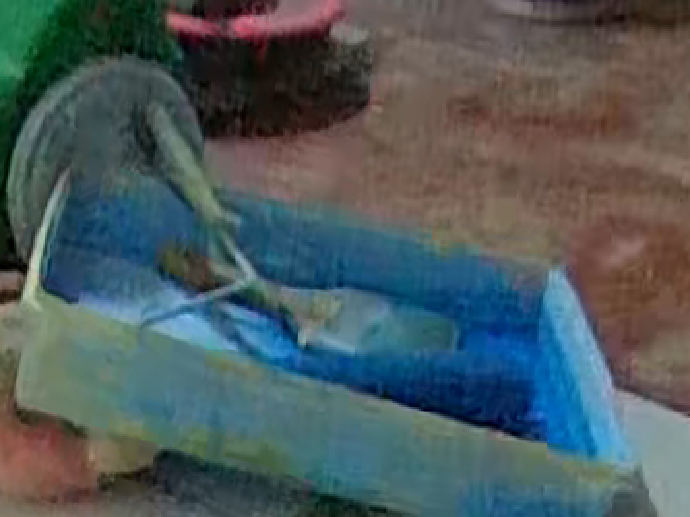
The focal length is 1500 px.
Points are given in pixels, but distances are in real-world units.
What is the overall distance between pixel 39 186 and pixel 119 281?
0.279 ft

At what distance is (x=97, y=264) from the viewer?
1.03 m

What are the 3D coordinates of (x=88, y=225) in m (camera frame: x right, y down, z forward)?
(-0.173, -0.022, 1.004)

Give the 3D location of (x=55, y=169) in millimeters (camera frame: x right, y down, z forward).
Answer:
(-195, -60, 1005)

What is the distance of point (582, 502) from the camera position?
0.85 metres

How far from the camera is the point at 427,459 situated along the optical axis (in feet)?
2.69

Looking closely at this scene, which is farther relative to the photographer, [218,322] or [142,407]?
[218,322]

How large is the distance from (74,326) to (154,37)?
379 millimetres

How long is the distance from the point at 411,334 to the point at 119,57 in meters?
0.28

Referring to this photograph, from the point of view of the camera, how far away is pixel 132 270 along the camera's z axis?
1.03 m

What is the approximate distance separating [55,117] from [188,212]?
4.29 inches

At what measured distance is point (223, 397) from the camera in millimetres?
796

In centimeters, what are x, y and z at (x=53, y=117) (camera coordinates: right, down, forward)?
(-19.3, -9.4, 99.0)

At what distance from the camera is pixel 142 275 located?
1034 millimetres

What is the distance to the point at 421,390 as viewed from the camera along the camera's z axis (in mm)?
1033

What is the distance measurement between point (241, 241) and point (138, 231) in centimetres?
7.0

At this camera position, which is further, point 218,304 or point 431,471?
point 218,304

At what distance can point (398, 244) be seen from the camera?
3.157ft

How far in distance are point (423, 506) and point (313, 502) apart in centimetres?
6.2

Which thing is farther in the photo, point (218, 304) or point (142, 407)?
point (218, 304)

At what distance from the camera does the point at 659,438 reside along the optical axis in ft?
3.34
